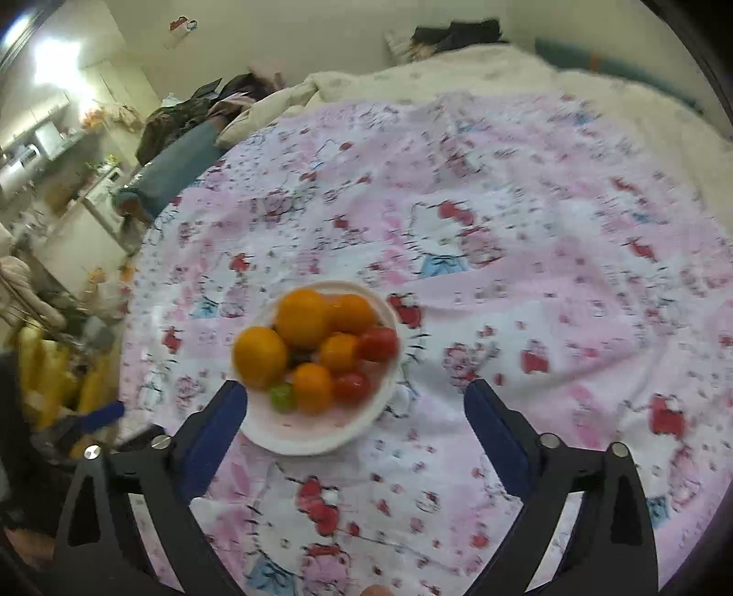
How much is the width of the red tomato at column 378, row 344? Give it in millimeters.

I'd estimate 34 millimeters.

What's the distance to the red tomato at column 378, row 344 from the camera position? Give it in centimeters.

24.1 centimeters or so.

